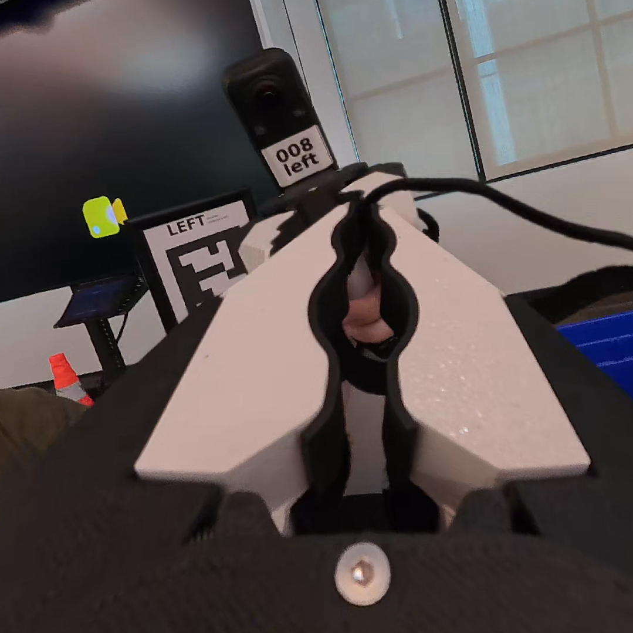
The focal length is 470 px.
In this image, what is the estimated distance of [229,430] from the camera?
0.07 metres

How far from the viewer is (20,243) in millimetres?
1888

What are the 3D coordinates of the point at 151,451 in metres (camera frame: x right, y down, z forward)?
(-0.022, 0.018, 0.074)

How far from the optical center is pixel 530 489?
0.208 feet

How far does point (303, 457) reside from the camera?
0.07 metres

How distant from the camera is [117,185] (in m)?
1.67

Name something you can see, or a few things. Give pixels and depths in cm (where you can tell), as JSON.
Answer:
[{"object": "marker board", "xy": [197, 254], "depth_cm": 90.1}, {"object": "orange cone", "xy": [67, 376]}]

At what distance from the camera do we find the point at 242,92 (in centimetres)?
26.3

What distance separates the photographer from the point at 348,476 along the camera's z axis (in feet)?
1.87

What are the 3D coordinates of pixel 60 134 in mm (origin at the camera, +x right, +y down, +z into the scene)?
(-868, -639, 1664)

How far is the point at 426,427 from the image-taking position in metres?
0.07
